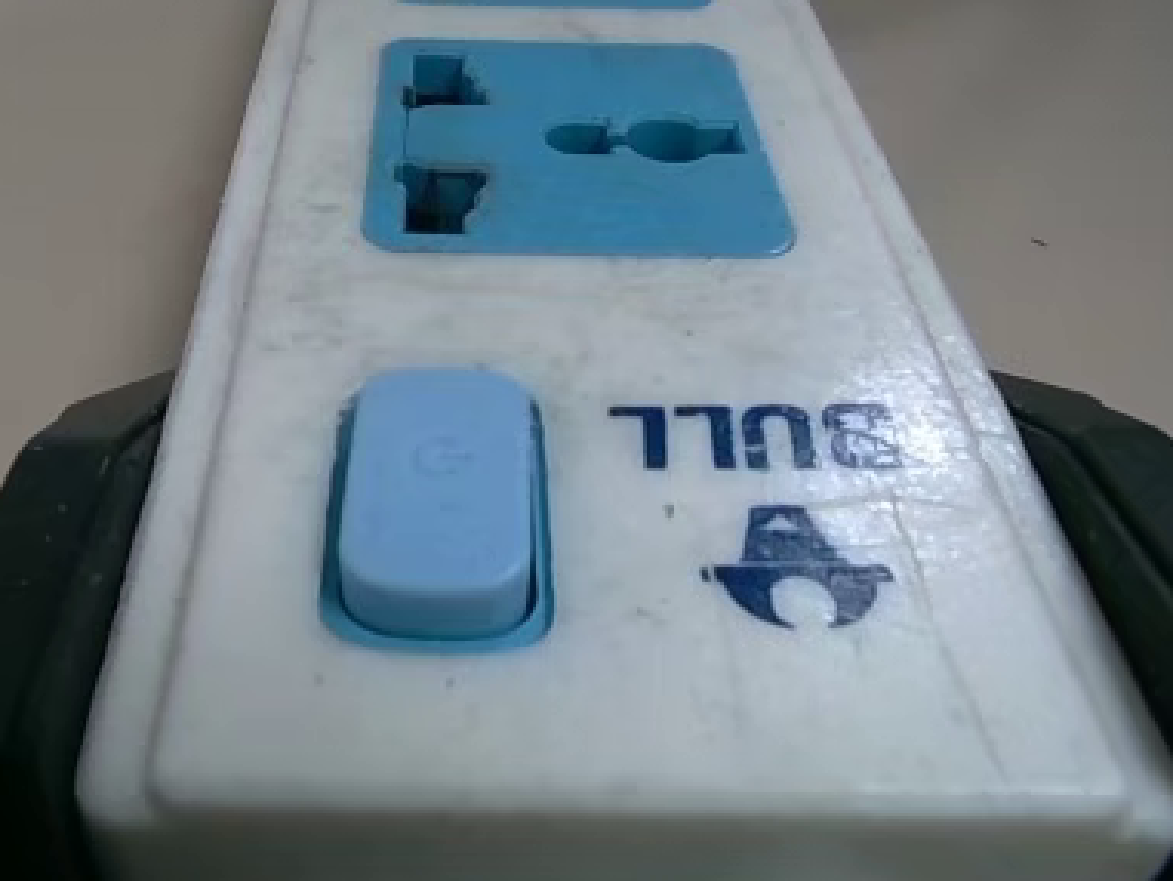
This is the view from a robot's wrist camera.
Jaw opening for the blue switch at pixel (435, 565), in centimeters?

1.1

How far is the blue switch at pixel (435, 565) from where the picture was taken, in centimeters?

6.3

